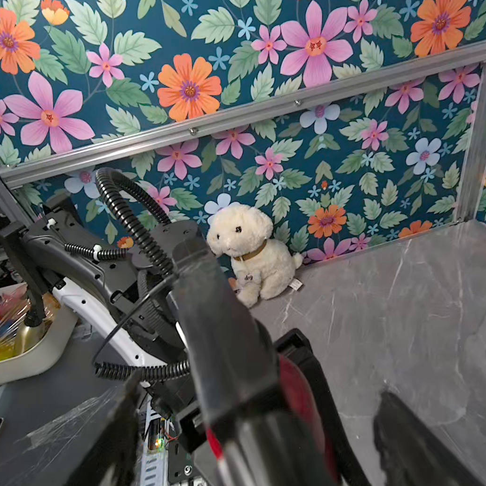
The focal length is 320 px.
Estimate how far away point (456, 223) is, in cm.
84.0
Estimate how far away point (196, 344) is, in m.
0.093
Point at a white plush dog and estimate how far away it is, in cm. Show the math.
Position in the image: (249, 249)
Edges: (228, 204), (279, 294)
Span in pixels = √((279 - 228)² + (294 - 204)²) = 103 px
Real span ≈ 22.9 cm
Distance from the camera = focal length × real span / span in pixels = 320 × 22.9 / 103 = 71.1 cm
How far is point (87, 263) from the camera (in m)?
0.373
